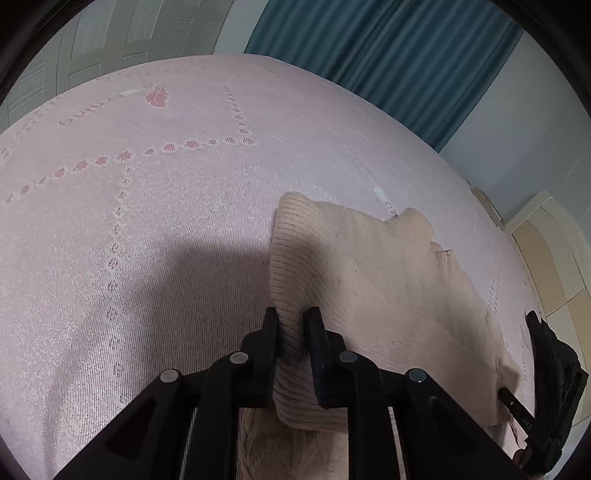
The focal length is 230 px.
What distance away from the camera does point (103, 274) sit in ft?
0.350

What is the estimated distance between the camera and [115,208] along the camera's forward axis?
0.134m

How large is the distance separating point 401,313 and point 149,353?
18.7 centimetres

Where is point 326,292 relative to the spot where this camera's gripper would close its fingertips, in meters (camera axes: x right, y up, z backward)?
(0.022, 0.012, -0.014)

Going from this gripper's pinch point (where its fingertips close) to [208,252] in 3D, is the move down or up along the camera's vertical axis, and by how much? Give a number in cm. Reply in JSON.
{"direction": "up", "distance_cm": 3.7}

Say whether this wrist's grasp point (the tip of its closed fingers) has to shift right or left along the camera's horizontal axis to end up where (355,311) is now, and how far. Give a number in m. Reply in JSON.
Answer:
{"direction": "right", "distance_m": 0.045}

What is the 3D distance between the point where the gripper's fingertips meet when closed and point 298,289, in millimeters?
16

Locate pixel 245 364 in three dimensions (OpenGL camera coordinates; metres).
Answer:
(-0.016, -0.037, -0.072)

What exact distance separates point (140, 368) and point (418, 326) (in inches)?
8.35

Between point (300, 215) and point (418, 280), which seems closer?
point (300, 215)

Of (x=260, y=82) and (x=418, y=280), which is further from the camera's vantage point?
(x=260, y=82)

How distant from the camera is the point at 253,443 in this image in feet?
0.287

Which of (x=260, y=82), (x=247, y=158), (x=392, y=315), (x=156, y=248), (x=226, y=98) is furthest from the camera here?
(x=260, y=82)

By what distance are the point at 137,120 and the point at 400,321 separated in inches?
14.43

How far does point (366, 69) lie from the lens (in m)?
1.275

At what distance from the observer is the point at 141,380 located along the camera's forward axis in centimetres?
8.7

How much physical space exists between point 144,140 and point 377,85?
1.920 m

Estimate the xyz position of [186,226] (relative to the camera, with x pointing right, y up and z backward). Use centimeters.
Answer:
(-7.7, 2.2, -15.3)

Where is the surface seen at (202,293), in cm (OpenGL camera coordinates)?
(-5.5, -2.3, -13.1)

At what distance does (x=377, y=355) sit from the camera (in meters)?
0.142

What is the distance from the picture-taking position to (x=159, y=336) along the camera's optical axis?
10.6cm

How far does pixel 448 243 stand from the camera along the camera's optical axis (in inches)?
13.63

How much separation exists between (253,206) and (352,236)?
9.1 cm

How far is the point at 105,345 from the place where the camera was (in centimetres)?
8.6

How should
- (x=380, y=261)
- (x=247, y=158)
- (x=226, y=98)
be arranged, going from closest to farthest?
(x=380, y=261) → (x=247, y=158) → (x=226, y=98)

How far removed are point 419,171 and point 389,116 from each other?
0.773 metres
